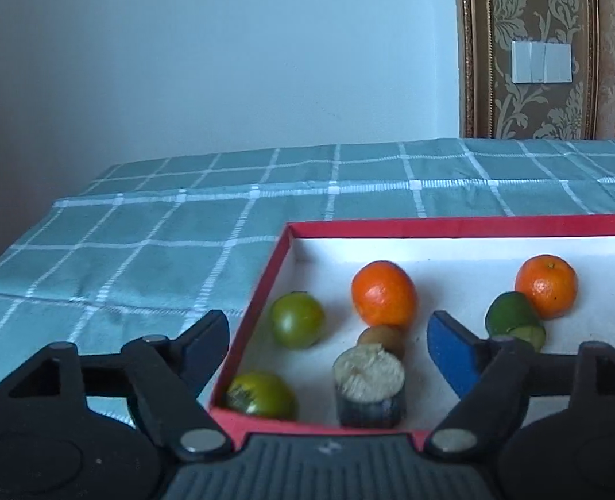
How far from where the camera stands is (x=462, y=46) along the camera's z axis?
69.7 centimetres

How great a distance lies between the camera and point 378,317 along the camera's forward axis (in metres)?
0.243

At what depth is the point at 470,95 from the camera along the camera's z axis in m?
0.743

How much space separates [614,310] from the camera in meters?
0.239

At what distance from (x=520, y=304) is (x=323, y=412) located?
0.125 metres

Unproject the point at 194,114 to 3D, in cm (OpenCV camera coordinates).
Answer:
(-21.9, -25.7, 77.6)

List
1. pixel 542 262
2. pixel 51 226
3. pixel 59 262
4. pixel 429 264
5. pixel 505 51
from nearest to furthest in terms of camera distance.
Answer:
pixel 542 262 → pixel 429 264 → pixel 59 262 → pixel 51 226 → pixel 505 51

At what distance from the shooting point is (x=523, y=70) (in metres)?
0.739

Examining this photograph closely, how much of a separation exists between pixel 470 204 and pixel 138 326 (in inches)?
12.74

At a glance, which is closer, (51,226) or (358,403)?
(358,403)

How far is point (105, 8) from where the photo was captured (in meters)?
0.646

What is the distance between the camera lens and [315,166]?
0.542 metres

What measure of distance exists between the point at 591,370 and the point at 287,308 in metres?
0.186

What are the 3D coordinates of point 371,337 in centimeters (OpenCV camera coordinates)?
(3.4, 4.8, 22.7)

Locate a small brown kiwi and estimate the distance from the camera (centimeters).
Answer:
(382, 338), 22.6 centimeters

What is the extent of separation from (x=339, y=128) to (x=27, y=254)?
621 millimetres

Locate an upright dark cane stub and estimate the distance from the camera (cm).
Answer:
[371, 387], 18.8 cm

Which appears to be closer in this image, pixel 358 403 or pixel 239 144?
pixel 358 403

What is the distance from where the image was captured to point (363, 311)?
0.249 m
